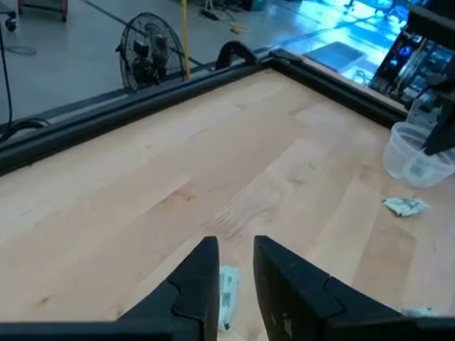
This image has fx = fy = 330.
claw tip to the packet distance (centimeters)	16.5
